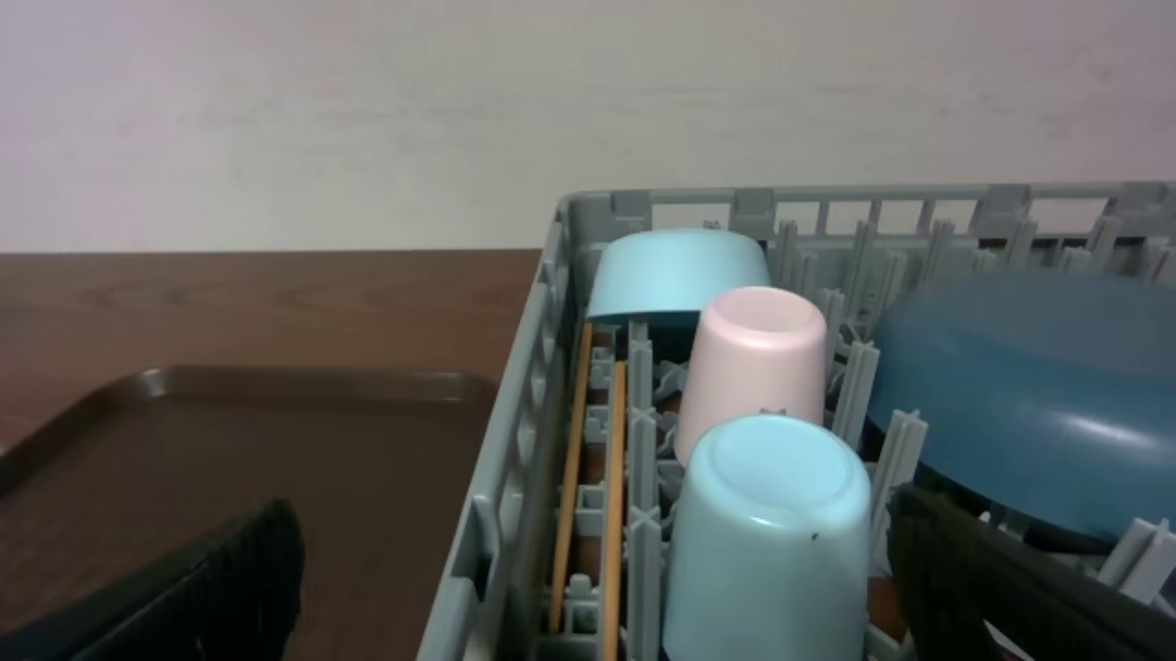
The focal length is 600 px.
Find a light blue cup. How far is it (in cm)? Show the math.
Position in the image: (768, 544)
Edges: (674, 535), (868, 541)
Size in the image = √((868 - 674)² + (541 - 535)²) = 194 px
True size ≈ 5.9 cm
Depth = focal length · true size / size in the image = 600 · 5.9 / 194 = 18.2 cm
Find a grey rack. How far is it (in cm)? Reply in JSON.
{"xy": [855, 268], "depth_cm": 43.7}
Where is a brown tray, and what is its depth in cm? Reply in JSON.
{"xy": [193, 441], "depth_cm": 38.0}
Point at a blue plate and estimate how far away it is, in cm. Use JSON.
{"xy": [1031, 355], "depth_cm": 25.0}
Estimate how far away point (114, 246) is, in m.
0.677
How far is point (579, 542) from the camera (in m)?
0.287
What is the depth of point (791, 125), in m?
0.544
